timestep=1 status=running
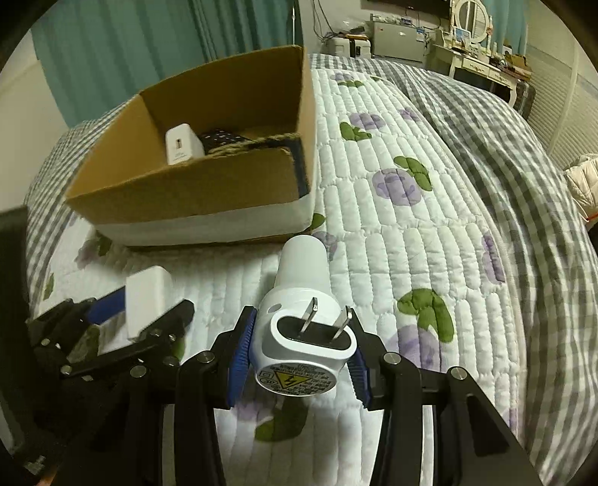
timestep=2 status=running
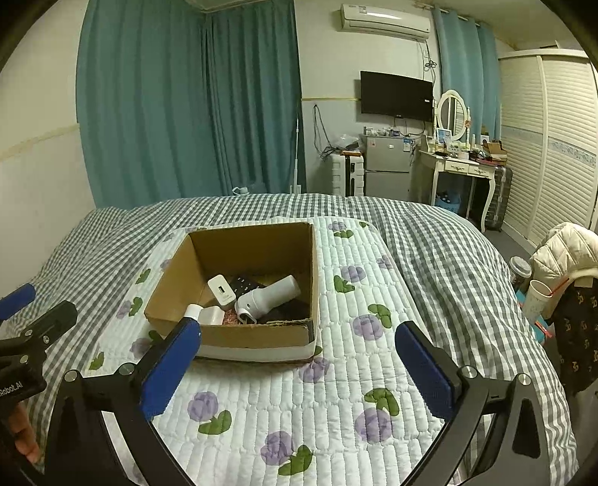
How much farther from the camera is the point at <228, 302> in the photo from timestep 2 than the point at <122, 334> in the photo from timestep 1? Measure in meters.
0.173 m
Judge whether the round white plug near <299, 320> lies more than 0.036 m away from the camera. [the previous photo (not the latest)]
Yes
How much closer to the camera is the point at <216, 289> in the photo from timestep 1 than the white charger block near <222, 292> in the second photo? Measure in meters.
0.155 m
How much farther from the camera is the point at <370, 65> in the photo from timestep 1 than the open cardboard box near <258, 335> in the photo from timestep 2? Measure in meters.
0.152 m
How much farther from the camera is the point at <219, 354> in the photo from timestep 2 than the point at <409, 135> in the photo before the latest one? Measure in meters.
0.037 m
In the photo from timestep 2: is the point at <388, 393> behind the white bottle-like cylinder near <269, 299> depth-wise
No
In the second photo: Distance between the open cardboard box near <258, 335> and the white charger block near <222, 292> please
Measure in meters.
Approx. 0.128 m
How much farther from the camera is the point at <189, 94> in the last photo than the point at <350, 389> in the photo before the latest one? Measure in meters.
1.459 m
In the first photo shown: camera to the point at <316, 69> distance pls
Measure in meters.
Approx. 0.363 m
